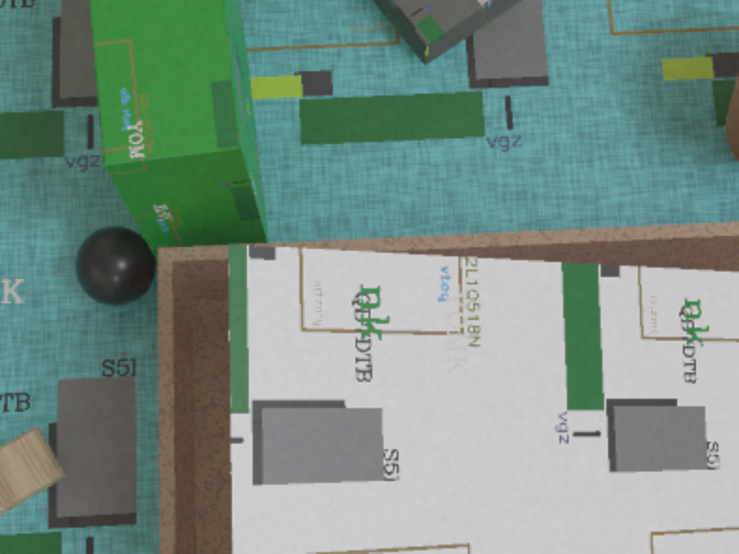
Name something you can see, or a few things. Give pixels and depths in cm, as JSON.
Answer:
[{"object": "ball", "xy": [115, 266], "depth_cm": 69.3}, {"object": "box", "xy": [171, 49], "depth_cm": 59.7}]

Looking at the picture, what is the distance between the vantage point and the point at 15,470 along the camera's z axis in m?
0.69

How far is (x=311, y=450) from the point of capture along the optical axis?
52.9 cm

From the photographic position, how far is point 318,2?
78.1 centimetres

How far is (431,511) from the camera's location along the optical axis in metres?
0.55

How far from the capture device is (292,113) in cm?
76.2

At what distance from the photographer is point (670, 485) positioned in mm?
605
